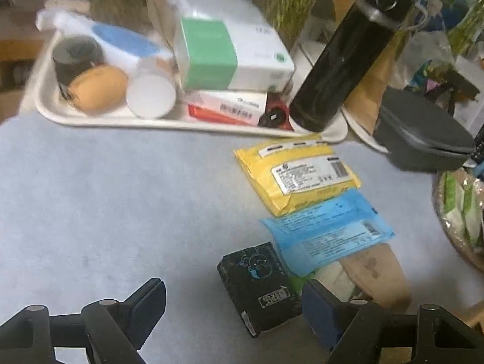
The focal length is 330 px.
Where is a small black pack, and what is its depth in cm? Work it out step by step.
Location: (259, 288)
Edges: (241, 250), (277, 326)
Apparent size = √((277 − 241)² + (326 − 250)²) = 84 px
Actual size ≈ 7.3 cm
Depth = focal length × actual size / apparent size = 330 × 7.3 / 84 = 28.7 cm
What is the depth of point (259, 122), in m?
0.40
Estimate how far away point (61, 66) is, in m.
0.31
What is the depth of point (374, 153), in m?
0.48
